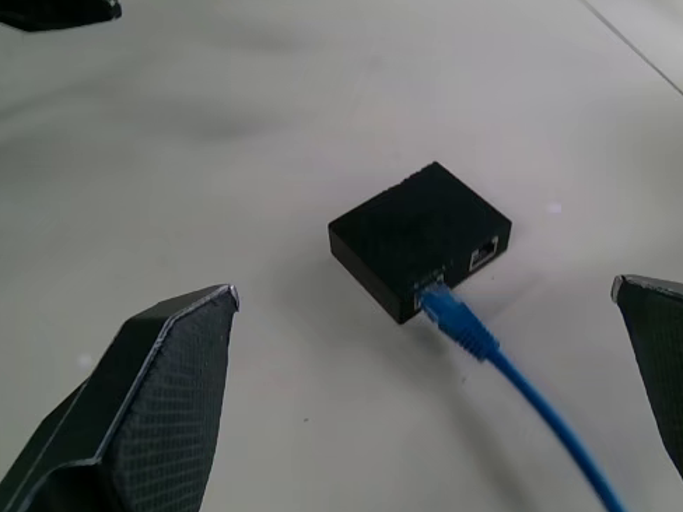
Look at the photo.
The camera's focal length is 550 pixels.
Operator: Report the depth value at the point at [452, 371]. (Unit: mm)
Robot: 173 mm
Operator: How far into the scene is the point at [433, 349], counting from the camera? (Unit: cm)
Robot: 18.0 cm
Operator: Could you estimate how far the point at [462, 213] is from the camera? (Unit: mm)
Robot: 203 mm
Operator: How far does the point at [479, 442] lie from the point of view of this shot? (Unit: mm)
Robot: 159 mm
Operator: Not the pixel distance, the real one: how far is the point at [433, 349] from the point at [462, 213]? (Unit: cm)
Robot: 5.4 cm
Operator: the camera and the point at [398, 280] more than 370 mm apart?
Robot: nope
